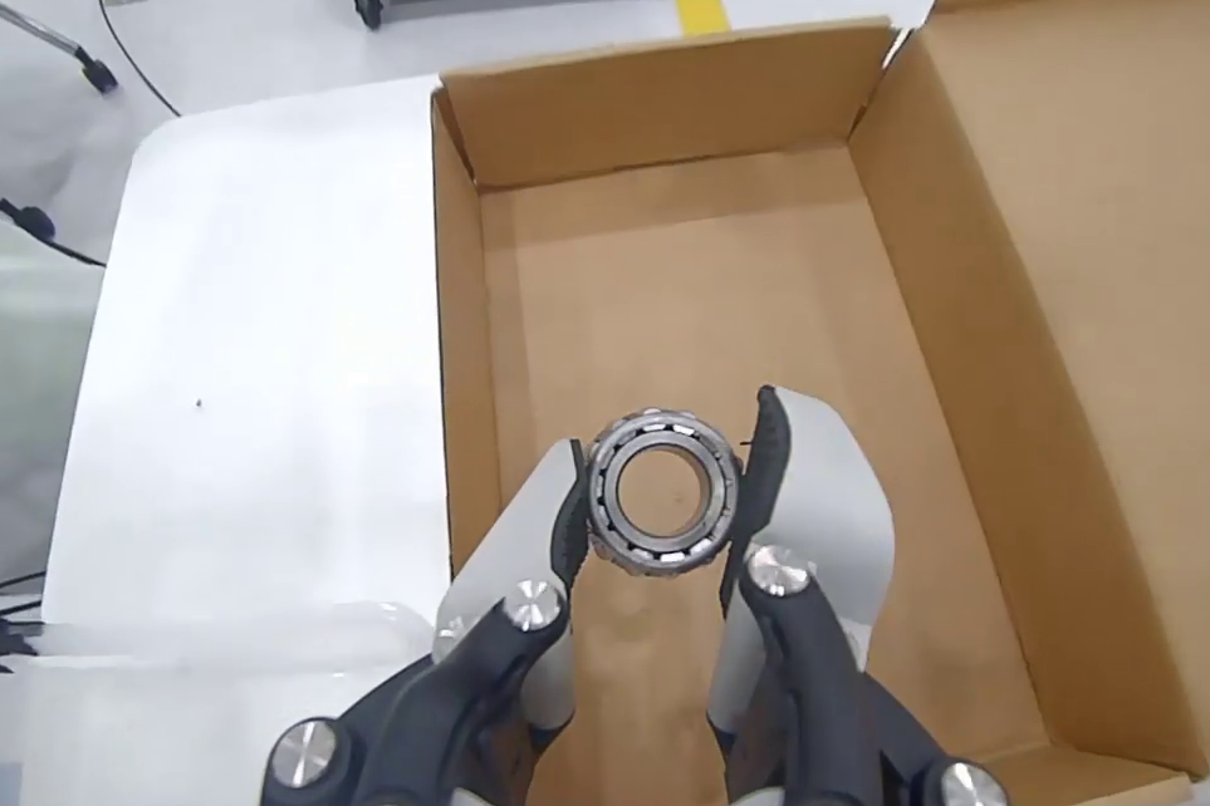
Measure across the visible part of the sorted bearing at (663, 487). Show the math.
Physical size ≈ 3.4 cm
Opposite edges: (663, 409), (663, 575)
Apparent size = 575 - 409 = 166 px
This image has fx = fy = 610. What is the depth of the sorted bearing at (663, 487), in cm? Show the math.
Depth = focal length · physical size / apparent size = 610 · 3.4 / 166 = 12.5 cm
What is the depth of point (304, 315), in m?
0.302
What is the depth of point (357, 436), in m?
0.278
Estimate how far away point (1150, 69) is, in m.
0.224
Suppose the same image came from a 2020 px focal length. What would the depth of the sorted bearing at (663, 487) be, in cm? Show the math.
Depth = focal length · physical size / apparent size = 2020 · 3.4 / 166 = 41.4 cm
